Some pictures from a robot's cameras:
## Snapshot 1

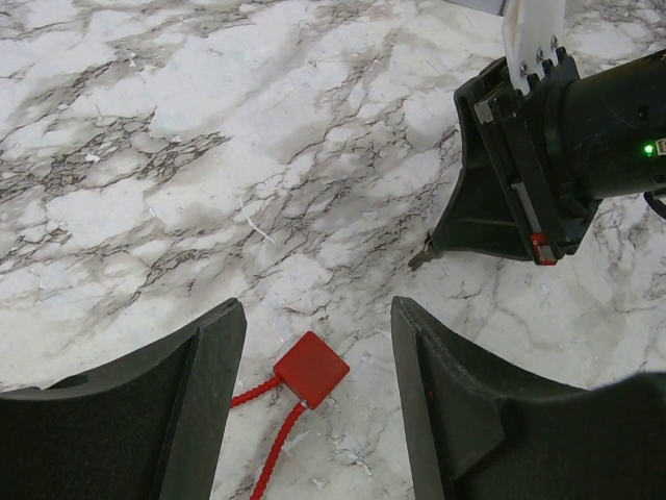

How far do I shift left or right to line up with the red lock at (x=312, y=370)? 0.6 cm to the left
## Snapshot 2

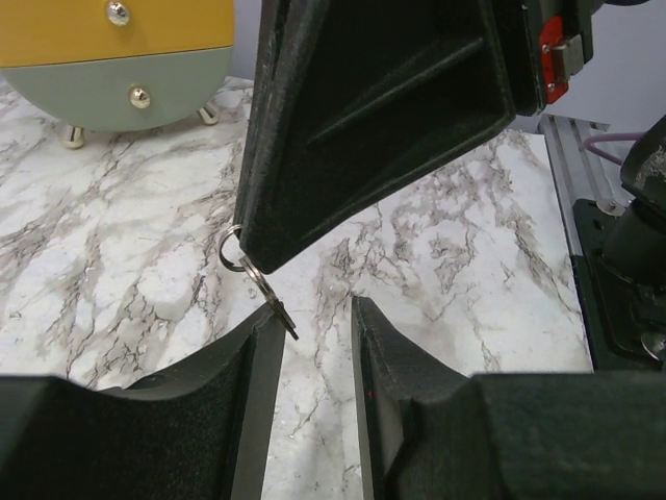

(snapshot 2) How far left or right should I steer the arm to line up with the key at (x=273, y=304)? 1.3 cm to the left
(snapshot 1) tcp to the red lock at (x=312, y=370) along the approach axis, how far 1.6 cm
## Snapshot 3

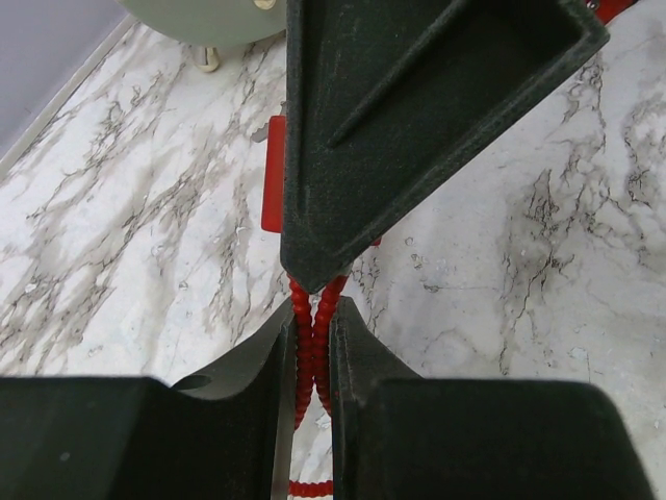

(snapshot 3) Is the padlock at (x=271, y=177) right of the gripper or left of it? Left
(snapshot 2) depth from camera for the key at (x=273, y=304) 13.2 cm
